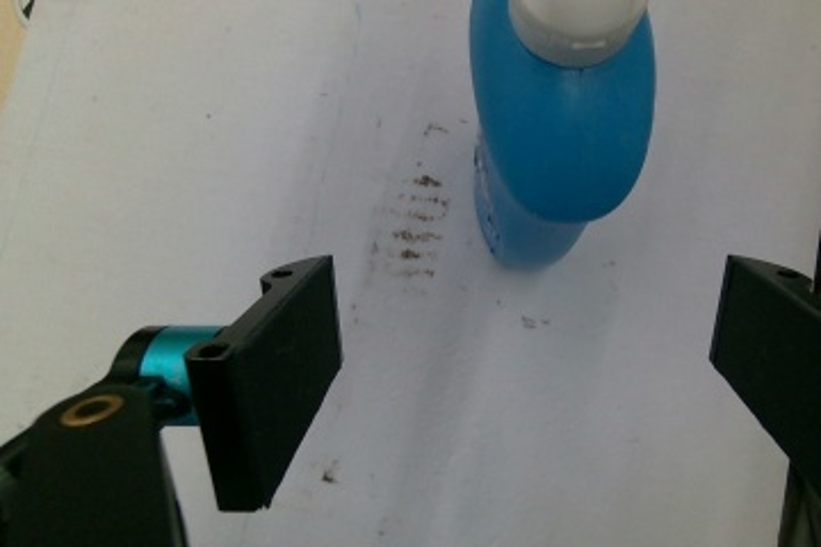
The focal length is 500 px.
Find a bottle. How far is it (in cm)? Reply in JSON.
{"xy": [564, 112], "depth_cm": 13.0}
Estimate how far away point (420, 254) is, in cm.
29.4
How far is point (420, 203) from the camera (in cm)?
29.7
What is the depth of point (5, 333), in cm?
28.8
